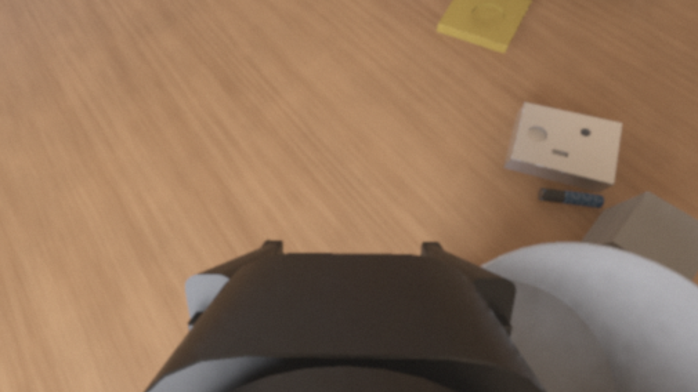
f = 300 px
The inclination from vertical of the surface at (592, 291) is 9 deg.
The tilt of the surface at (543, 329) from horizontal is 0 deg.
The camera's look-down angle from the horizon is 70 deg.
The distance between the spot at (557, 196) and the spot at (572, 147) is 0.042 m.
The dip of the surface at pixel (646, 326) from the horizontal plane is 83 deg.
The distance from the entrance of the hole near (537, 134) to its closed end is 0.004 m.
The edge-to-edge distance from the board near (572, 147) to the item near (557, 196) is 0.005 m.
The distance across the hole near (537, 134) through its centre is 0.015 m.
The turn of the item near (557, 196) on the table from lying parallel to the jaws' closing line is 10 deg.
